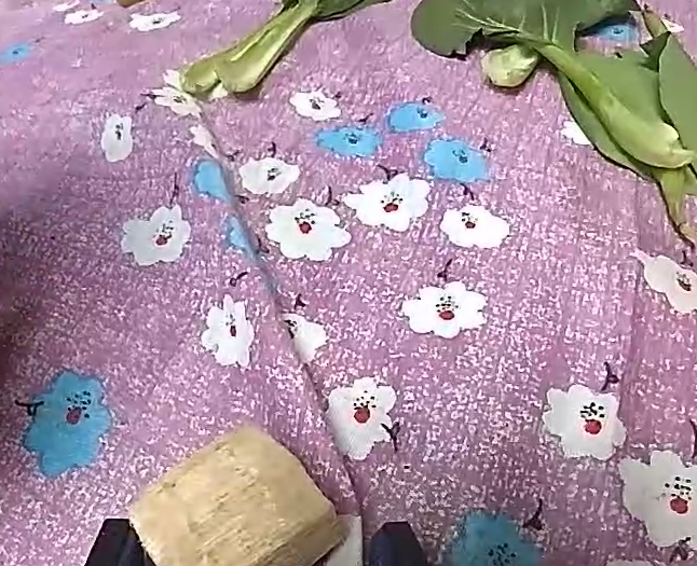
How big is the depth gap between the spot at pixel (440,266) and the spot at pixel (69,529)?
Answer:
5.0 cm
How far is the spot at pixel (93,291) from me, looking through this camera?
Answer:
17.7 cm
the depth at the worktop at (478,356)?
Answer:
15.5 cm
